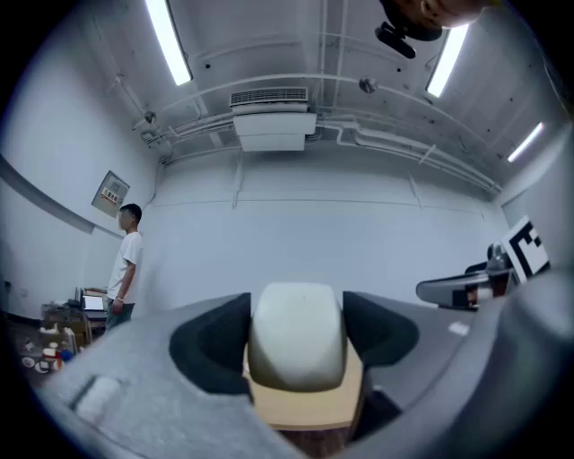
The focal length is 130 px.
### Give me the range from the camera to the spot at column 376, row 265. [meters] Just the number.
1.27

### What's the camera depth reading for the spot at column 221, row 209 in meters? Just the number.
1.51

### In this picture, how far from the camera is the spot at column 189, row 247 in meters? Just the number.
1.35

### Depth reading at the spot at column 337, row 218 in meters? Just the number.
1.46

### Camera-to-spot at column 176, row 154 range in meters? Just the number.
1.65

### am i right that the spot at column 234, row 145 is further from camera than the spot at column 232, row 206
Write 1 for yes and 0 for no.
1

